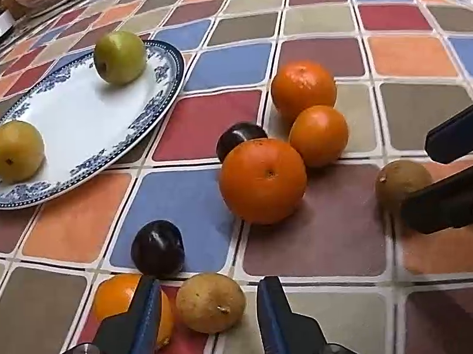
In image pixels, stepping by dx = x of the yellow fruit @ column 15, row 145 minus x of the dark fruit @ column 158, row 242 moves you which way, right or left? left
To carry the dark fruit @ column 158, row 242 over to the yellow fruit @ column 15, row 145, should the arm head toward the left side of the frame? yes
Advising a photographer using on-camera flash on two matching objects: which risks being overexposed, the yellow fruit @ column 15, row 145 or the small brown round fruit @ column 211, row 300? the small brown round fruit
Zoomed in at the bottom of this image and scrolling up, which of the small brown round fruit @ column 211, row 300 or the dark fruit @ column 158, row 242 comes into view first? the small brown round fruit
